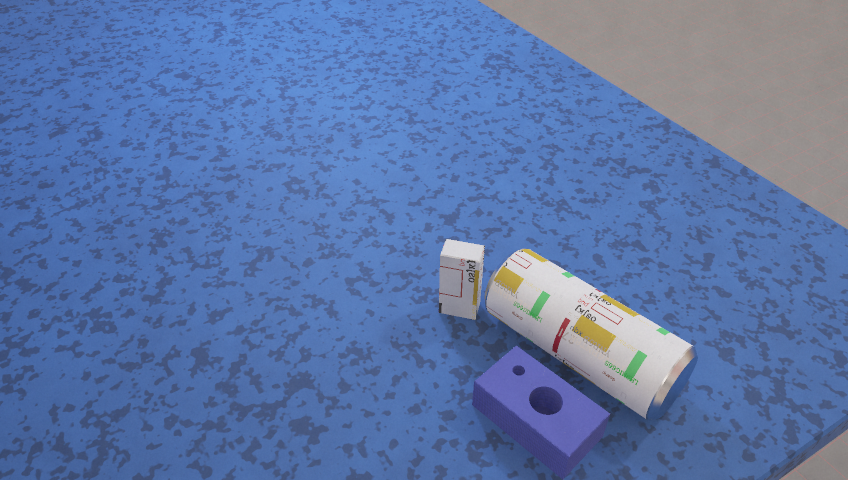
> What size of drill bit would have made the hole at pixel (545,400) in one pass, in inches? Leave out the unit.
0.8
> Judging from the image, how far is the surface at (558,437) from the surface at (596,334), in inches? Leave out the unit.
2.7
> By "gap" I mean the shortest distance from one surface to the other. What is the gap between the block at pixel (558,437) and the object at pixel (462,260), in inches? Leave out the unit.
1.9
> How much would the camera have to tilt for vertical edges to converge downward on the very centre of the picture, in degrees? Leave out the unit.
48
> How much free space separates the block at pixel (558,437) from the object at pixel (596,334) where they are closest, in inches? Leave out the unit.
0.6
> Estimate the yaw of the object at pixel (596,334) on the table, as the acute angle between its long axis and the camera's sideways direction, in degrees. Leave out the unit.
44
